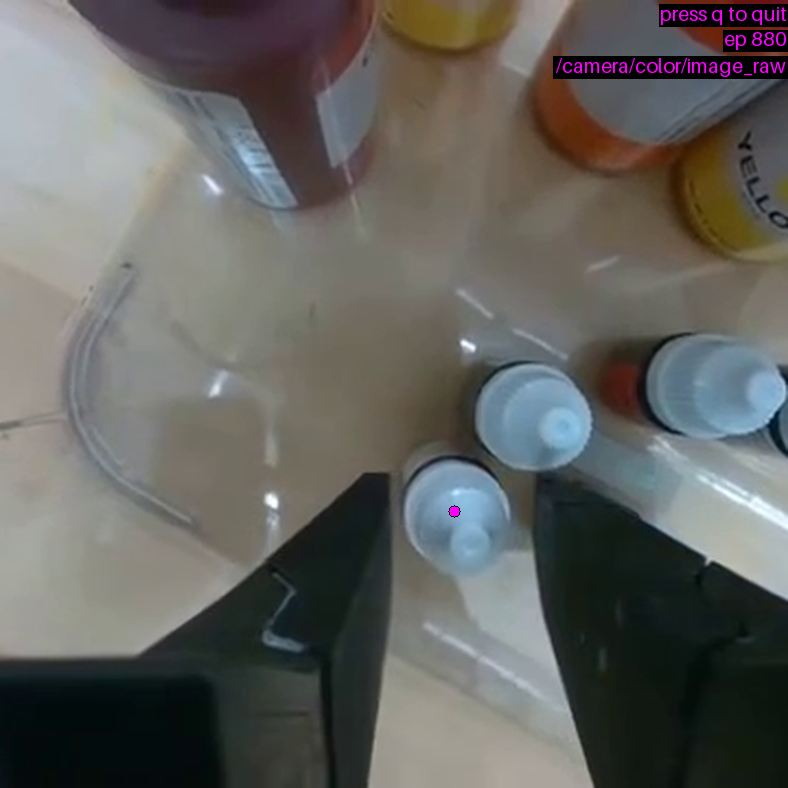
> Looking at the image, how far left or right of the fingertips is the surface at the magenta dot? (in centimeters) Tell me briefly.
From here, 0.4 cm to the left.
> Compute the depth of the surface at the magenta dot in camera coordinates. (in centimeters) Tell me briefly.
About 10.6 cm from the camera.
